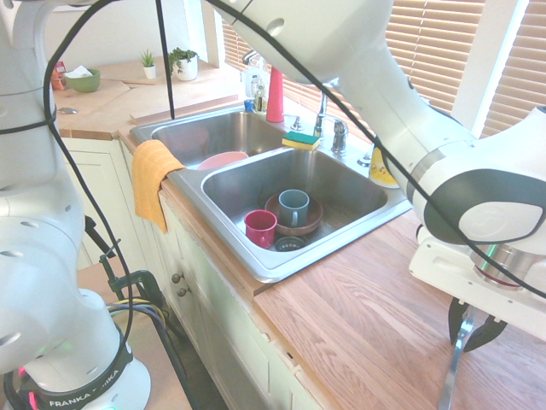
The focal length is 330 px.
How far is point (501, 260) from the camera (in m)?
0.354
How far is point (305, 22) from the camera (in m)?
0.208
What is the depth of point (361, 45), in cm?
23.3
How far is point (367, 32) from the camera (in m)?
0.225
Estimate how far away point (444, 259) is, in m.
0.430
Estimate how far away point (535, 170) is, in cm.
28.6
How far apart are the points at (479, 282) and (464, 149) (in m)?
0.196
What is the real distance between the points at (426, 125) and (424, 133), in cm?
1.5
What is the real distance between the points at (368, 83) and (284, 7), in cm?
16.4
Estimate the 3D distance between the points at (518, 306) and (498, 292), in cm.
2.3
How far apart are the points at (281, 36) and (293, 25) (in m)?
0.011
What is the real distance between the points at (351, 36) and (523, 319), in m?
0.384
